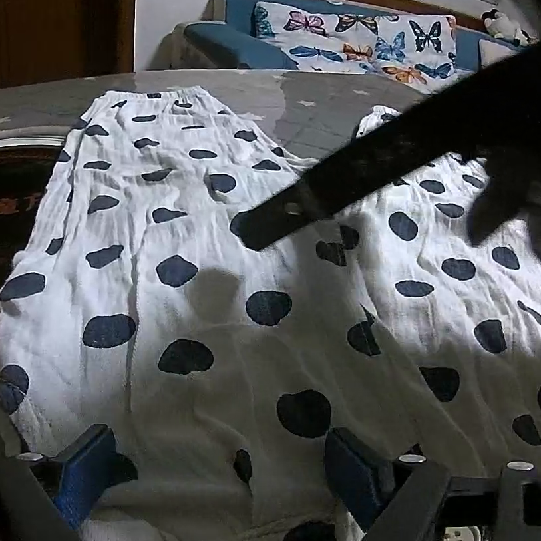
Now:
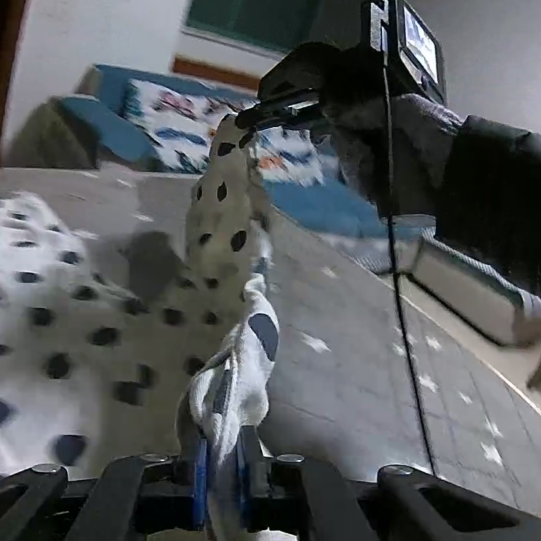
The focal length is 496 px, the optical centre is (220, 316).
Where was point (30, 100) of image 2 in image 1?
[157, 30]
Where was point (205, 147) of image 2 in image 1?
[341, 63]
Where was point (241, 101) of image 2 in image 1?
[372, 16]
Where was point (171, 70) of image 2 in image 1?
out of view
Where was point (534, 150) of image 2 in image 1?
moved
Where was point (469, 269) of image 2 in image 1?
out of view
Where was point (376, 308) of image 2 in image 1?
out of view
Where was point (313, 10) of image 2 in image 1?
out of view
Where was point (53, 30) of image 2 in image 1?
out of view
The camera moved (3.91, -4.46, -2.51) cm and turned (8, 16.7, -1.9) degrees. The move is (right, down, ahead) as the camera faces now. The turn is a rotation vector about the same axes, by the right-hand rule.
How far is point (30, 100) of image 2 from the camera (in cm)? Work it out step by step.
In image 1: (157, 30)
Lens distortion: too large to triangulate
Depth by eye ≈ 199.1 cm
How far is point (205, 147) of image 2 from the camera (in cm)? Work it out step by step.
In image 1: (341, 63)
Lens distortion: too large to triangulate
Depth by eye ≈ 215.2 cm
